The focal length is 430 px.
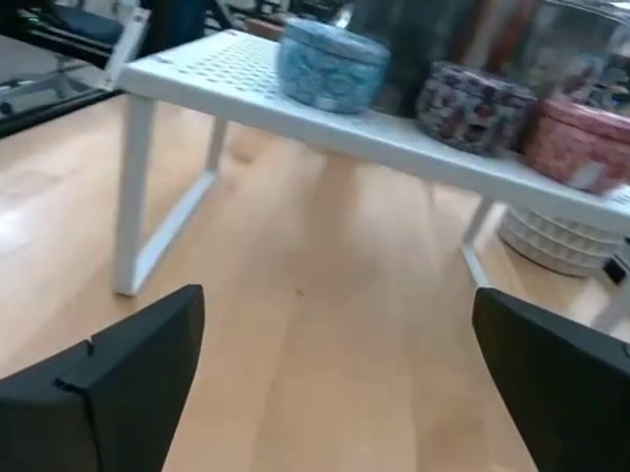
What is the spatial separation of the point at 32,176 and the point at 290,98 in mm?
282

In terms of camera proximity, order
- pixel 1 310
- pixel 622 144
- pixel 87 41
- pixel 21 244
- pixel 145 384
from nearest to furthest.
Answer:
pixel 145 384, pixel 622 144, pixel 1 310, pixel 21 244, pixel 87 41

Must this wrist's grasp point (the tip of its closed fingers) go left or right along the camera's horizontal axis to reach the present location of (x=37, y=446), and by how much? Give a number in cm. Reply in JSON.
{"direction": "left", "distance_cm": 4.0}

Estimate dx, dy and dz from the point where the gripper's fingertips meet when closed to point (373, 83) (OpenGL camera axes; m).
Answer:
(0.025, 0.104, -0.129)

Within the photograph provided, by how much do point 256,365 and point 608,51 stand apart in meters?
0.289

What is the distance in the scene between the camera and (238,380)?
25.9cm

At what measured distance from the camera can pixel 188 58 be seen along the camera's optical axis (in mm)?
254

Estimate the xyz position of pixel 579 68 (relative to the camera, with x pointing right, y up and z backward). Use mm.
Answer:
(160, 101, -260)

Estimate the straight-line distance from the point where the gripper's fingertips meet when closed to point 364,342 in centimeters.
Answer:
22.1

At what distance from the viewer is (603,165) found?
0.230 meters

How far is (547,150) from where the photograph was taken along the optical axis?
0.799 feet

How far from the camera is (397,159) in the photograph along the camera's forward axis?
0.728ft

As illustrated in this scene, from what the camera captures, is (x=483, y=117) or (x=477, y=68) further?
(x=477, y=68)

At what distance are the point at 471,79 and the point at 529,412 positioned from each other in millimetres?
189

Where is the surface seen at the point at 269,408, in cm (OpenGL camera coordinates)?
(-2.7, -10.1, -24.9)

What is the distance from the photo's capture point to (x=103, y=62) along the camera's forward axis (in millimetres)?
706

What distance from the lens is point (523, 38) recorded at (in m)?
0.262

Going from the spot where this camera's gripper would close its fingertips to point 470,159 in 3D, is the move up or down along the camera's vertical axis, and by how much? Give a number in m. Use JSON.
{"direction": "up", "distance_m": 0.060}

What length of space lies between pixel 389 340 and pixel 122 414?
280 mm

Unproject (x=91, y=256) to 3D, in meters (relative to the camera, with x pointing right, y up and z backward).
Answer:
(-0.167, -0.015, -0.313)

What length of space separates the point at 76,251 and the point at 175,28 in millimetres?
525

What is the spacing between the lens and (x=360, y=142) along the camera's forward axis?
0.219 m

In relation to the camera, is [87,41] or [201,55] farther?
[87,41]

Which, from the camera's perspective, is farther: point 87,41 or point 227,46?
point 87,41

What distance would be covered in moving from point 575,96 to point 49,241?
1.240 feet

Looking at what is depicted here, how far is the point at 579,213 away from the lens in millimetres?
231

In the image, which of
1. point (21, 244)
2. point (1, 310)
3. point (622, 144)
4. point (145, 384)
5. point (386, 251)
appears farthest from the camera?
point (386, 251)
